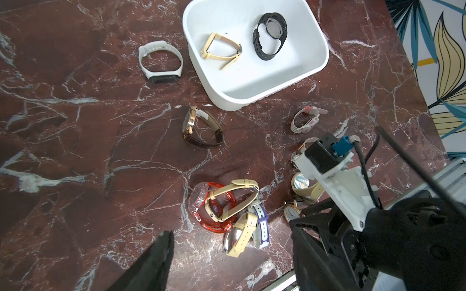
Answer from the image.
claw tip to the brown-strap watch at column 201, row 130 distance (millimetres):
201
